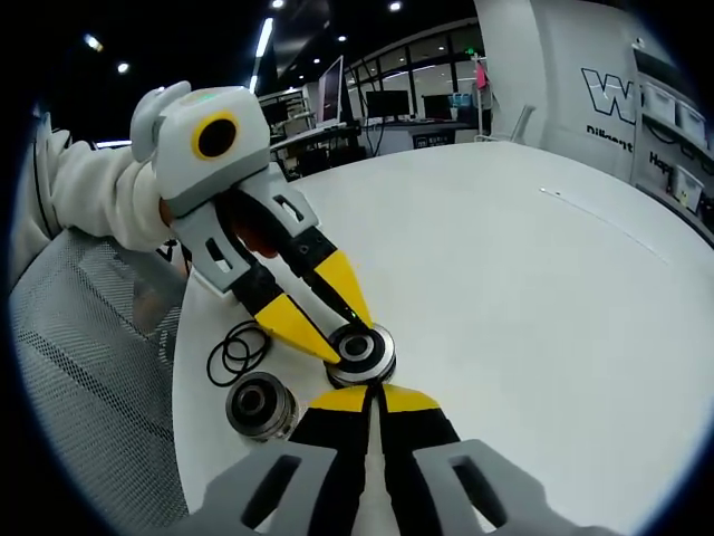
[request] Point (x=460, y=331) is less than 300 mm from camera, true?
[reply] Yes.
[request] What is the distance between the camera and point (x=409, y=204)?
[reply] Approximately 31.6 cm.
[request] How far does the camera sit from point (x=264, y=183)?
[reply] Approximately 13.8 cm.
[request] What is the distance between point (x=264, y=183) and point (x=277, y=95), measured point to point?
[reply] Approximately 590.9 cm.
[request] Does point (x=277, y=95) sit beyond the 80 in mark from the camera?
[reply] Yes.
